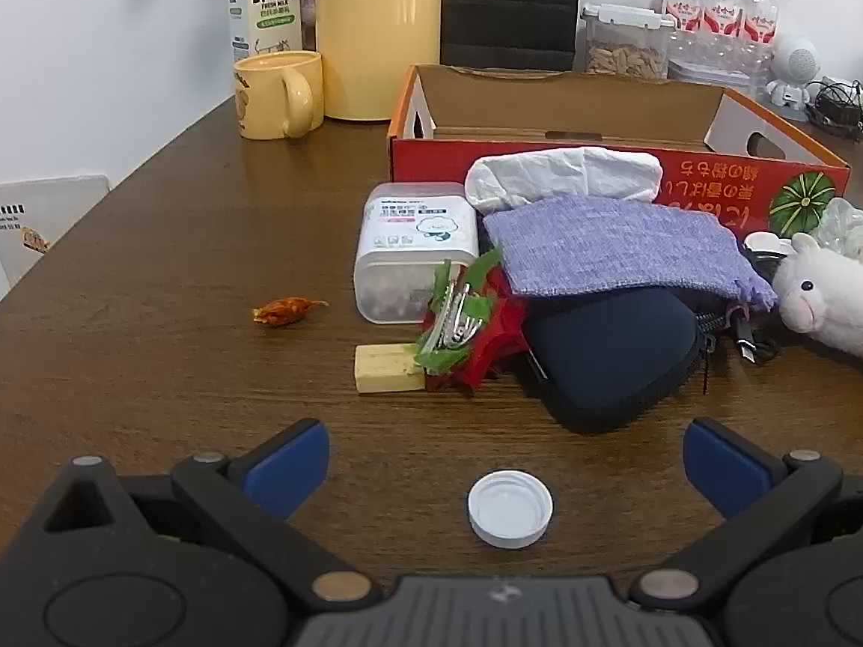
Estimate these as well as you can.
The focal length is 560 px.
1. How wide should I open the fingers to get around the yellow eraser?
2.9 cm
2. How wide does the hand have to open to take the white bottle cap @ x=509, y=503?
3.0 cm
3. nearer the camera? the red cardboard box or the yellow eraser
the yellow eraser
